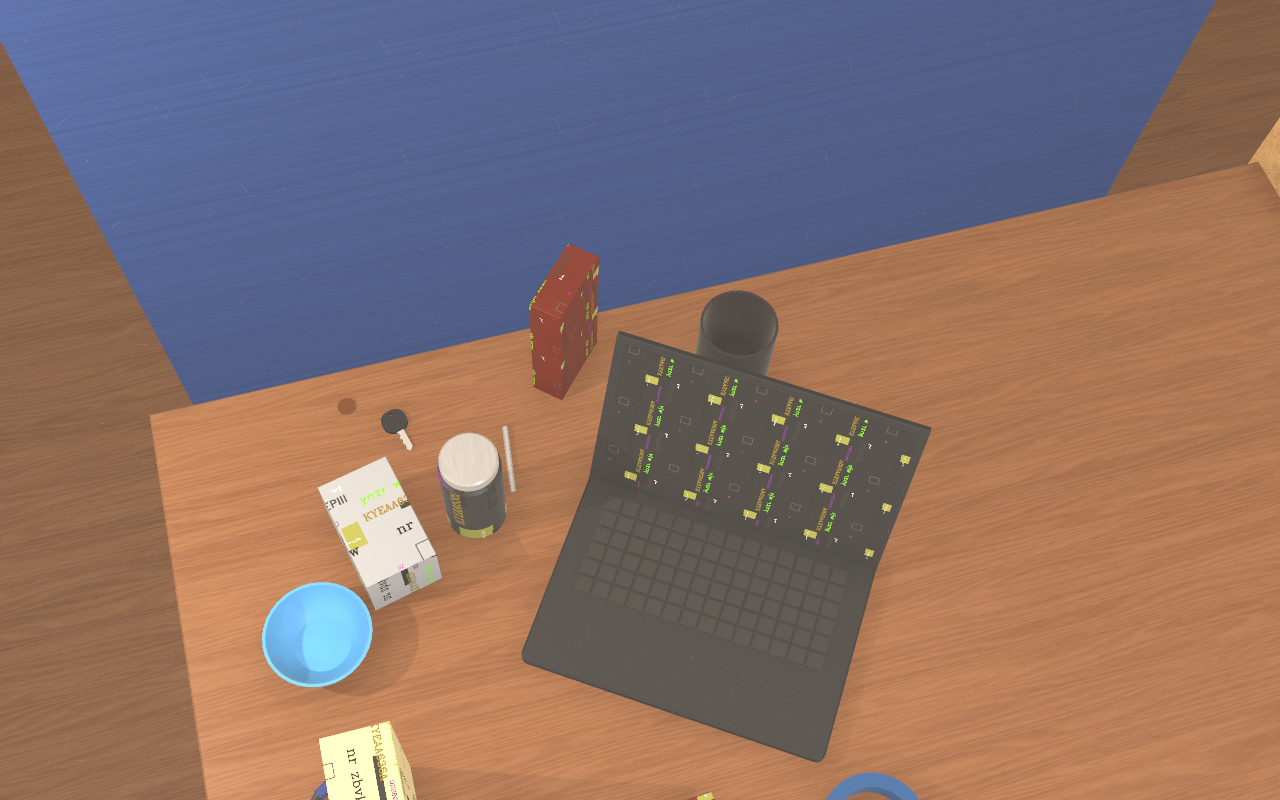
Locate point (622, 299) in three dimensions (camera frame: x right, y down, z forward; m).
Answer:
(-0.025, -0.144, 2.018)

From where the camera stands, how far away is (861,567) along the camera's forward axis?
146.6cm

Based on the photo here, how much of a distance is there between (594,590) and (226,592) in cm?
37.6

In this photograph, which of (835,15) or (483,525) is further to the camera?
(835,15)

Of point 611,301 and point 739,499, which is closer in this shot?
point 739,499

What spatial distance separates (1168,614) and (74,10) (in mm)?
1227

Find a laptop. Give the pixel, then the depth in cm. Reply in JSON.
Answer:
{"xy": [724, 546], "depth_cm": 147.1}

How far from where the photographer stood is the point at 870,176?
1.919 m

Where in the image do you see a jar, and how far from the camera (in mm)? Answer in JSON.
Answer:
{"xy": [472, 485], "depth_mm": 1358}

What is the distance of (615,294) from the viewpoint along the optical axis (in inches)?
78.76

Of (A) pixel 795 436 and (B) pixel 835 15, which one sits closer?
(A) pixel 795 436

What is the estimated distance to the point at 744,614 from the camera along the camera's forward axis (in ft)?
4.714

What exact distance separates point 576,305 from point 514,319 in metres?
0.557

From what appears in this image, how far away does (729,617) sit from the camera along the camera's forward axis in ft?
4.707

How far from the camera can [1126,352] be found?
1.613 m

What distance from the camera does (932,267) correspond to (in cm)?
165.6

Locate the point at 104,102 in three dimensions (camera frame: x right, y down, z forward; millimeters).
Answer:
(-530, -294, 1395)

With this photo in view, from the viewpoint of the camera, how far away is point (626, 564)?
4.779ft

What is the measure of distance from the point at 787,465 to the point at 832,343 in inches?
9.41
